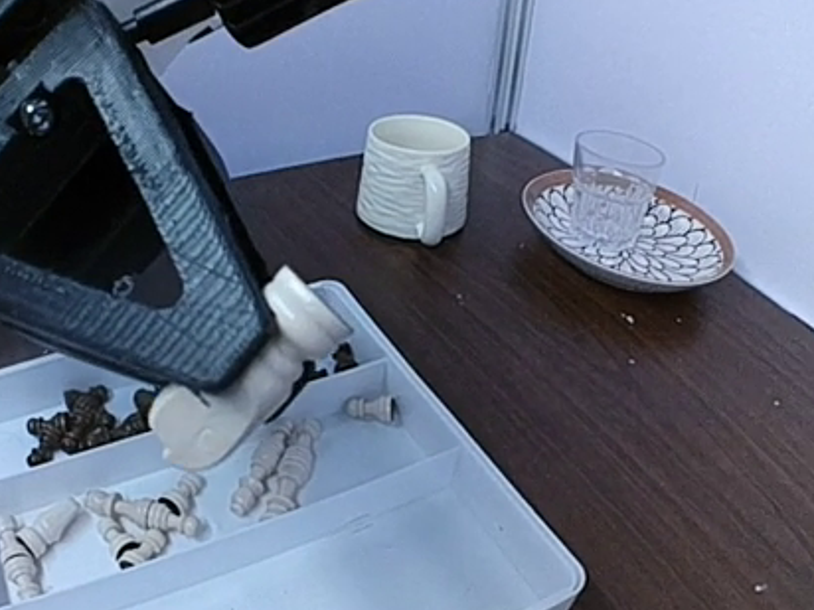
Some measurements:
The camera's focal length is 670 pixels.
### What's the actual width across the white mug (centimeters)?
8.9

### need distance the white mug at <413, 186> to the patterned bowl at <682, 253>
[centimeters]
26.7

